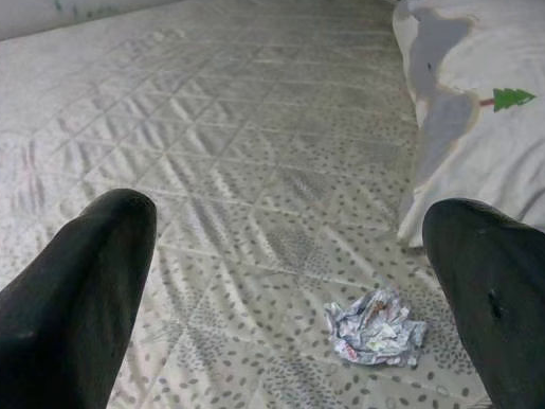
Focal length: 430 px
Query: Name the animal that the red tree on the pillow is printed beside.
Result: The tree is green, not red; no animal is clear
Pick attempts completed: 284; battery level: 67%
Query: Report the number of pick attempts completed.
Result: 284 pick attempts
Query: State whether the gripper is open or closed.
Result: Open
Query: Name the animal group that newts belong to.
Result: Amphibians
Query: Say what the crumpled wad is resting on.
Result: A quilted, patterned mattress
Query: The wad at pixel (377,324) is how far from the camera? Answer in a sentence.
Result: The wad at pixel (377,324) sits about 42.1 cm away.
